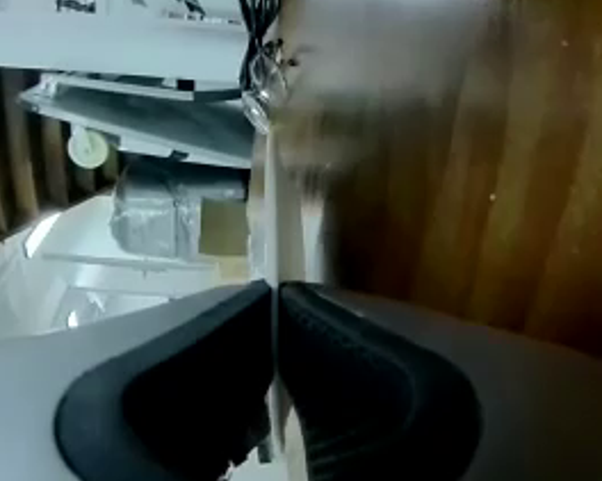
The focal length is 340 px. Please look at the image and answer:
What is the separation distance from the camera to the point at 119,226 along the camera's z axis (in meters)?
2.136

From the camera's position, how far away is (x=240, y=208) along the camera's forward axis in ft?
6.551

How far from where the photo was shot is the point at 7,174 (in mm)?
2121

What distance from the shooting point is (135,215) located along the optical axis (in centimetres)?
210.0

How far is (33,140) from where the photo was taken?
6.949 feet

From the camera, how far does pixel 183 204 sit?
6.869 ft

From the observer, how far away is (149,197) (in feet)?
6.810

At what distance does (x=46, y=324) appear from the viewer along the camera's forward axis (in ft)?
10.826

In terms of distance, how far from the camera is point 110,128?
91.0 cm
